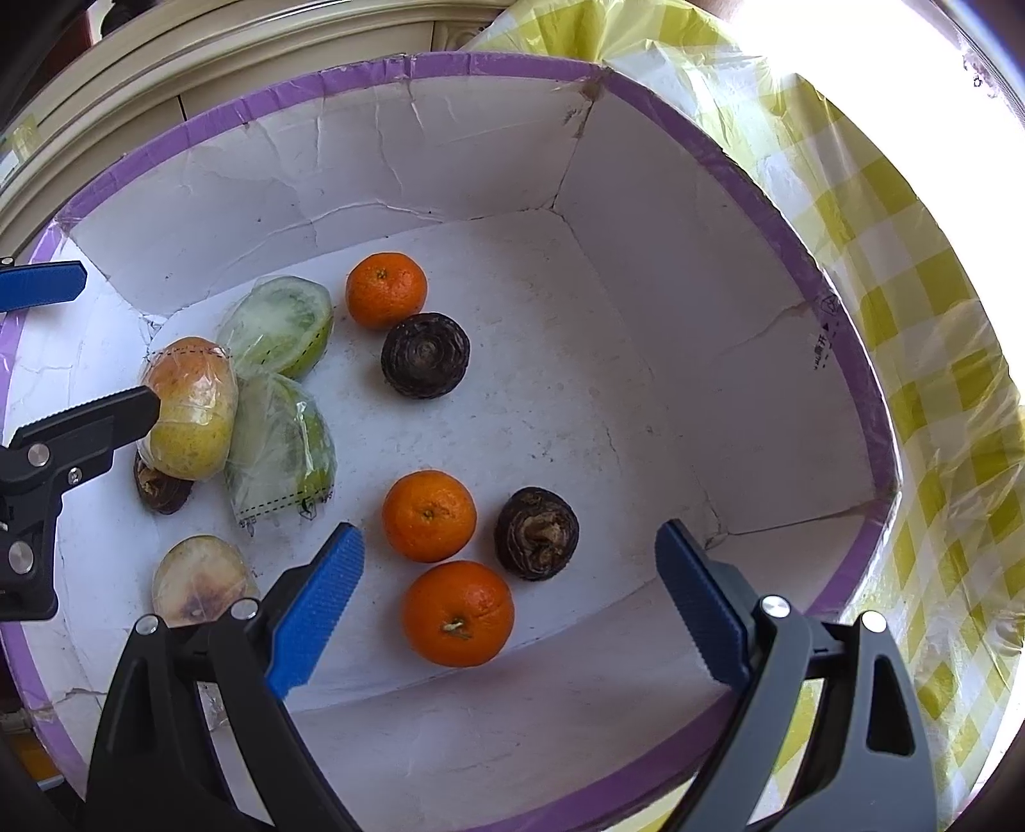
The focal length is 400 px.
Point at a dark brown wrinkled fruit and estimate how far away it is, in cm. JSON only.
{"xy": [535, 530], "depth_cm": 15.8}
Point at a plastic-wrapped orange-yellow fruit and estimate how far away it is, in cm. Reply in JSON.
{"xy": [190, 374], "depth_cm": 11.9}
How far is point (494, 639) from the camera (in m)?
0.13
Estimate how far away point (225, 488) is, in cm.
15.8
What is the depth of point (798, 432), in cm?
13.8
